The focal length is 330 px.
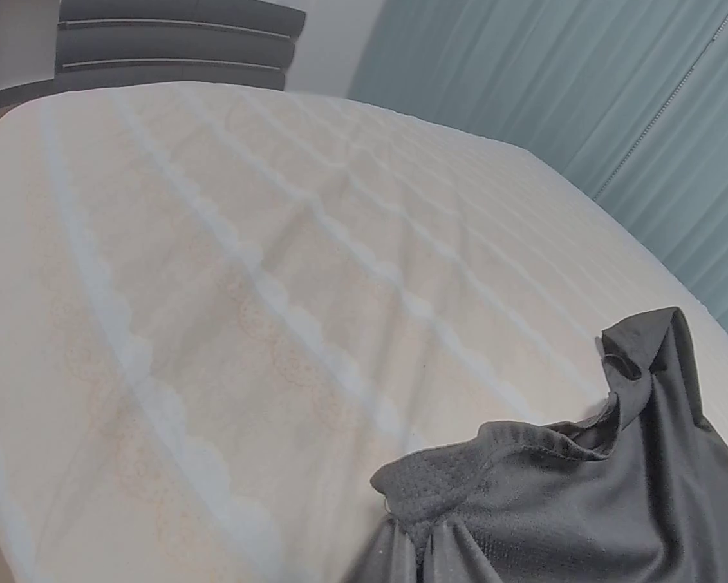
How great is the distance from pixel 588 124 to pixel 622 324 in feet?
4.746

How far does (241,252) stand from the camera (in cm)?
19.2

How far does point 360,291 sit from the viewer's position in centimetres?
20.2

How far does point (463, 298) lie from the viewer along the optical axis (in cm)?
23.4

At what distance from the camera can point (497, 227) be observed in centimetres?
36.9

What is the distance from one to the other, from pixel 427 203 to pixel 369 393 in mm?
242

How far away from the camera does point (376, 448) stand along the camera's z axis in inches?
5.19

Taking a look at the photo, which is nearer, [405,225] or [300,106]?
[405,225]

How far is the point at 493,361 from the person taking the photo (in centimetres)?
19.6

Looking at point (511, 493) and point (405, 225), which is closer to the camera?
point (511, 493)

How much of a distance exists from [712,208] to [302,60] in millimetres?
2195

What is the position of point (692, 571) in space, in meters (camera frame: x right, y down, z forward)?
(0.205, 0.173, 0.098)

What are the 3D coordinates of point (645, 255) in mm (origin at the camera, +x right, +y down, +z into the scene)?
(827, -141, 787)

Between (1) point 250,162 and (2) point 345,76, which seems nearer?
(1) point 250,162

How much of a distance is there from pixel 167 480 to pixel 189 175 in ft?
0.694

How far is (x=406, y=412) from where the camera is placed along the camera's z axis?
0.150m

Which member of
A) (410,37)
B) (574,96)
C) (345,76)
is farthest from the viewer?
(345,76)

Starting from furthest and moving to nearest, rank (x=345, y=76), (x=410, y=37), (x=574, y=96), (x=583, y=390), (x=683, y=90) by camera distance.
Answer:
(x=345, y=76), (x=410, y=37), (x=574, y=96), (x=683, y=90), (x=583, y=390)

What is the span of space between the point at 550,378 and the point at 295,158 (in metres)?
0.289

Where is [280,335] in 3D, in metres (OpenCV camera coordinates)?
(-0.041, 0.021, 0.161)

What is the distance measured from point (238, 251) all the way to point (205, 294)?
1.50 inches

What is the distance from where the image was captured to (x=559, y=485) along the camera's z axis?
134mm

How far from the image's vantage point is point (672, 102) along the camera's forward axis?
3.031 feet
